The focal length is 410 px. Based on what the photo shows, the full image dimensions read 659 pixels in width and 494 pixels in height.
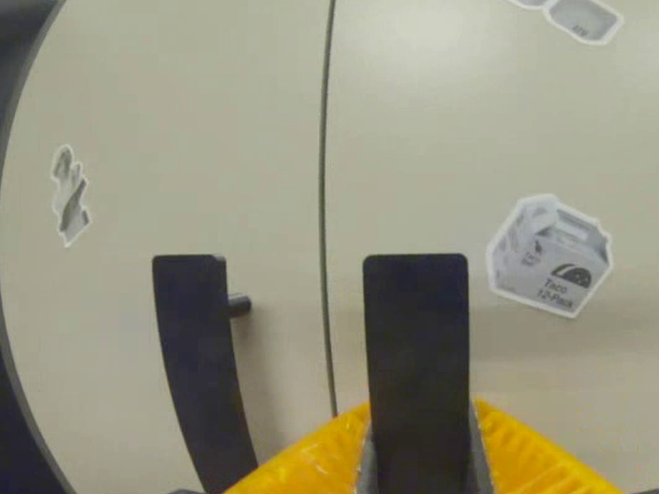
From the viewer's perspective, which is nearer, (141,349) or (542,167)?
(542,167)

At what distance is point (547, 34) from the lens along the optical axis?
12.8cm

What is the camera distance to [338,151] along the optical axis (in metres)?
0.15

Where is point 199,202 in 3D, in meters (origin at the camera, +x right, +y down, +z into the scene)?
(-0.059, -0.022, 0.171)

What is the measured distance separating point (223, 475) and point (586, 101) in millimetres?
214

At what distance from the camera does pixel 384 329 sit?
0.11 meters

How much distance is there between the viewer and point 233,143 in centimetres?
16.8

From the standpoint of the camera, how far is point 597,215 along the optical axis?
4.79 inches

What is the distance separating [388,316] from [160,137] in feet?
0.50

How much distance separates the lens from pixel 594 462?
0.12m

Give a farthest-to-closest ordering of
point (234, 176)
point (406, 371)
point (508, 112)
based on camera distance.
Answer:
point (234, 176), point (508, 112), point (406, 371)

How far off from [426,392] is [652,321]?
0.10m

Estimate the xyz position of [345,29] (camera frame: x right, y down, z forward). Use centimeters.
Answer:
(0.2, -11.0, 15.5)

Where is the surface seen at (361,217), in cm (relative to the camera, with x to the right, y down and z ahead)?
(1.2, -1.3, 14.9)

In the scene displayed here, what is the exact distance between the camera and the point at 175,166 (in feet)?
0.58

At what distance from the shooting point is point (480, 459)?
0.09 m

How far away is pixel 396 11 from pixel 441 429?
0.19m

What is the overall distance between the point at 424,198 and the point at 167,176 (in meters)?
0.12

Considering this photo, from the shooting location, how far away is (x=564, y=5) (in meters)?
0.12

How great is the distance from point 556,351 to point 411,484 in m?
0.08

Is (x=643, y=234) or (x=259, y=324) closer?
(x=643, y=234)

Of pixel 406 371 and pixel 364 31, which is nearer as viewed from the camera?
pixel 406 371

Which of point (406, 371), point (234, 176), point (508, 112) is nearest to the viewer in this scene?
point (406, 371)
